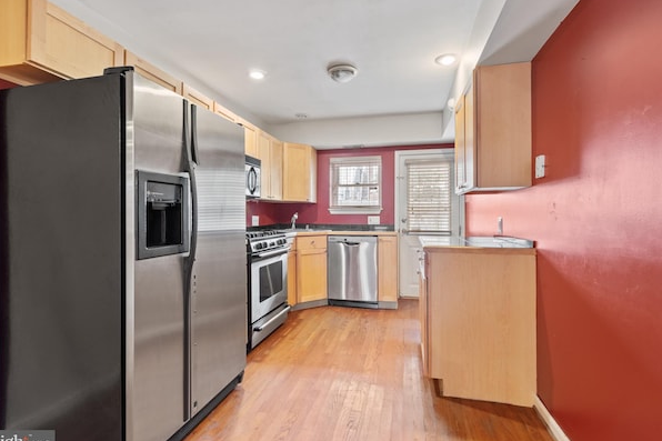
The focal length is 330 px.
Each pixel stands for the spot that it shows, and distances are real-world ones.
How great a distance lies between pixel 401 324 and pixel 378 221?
1.64 meters

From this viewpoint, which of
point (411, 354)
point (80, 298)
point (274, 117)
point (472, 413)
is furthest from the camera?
point (274, 117)

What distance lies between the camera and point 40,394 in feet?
4.94

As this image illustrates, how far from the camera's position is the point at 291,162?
4479mm

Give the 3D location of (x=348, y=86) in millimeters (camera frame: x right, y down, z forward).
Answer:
(175, -1366, 3367)

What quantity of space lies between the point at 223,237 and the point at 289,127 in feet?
10.0

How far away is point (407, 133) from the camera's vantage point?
4.34 m

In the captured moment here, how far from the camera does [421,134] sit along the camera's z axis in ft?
14.1

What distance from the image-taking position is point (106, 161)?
4.64 feet

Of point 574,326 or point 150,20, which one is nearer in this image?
point 574,326

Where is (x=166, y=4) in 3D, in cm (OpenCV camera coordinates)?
(-102, -133, 205)

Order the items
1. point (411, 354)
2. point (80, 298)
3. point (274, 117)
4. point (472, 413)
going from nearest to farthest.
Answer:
point (80, 298) → point (472, 413) → point (411, 354) → point (274, 117)

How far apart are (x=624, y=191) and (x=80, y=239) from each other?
218 centimetres

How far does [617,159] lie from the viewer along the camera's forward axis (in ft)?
4.15

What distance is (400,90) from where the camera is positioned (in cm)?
350

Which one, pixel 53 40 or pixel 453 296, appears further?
pixel 453 296

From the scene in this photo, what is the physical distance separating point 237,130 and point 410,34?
143cm

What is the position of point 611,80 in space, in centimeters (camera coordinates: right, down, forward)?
(110, -55, 129)

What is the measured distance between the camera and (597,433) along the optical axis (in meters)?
1.38

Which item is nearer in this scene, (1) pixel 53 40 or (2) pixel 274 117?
(1) pixel 53 40

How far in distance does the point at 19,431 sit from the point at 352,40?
9.73 ft

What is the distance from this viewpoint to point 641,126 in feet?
3.69

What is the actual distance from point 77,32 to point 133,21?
2.38 ft
